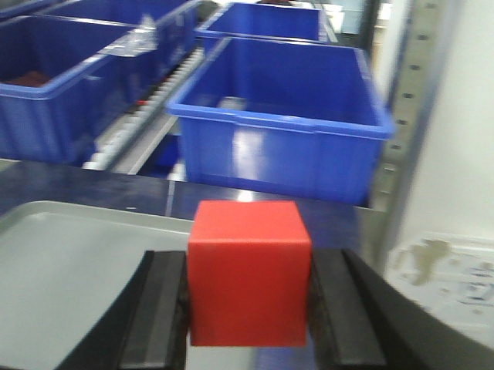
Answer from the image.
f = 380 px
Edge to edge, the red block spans 34 mm.
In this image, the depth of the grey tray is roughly 479 mm.
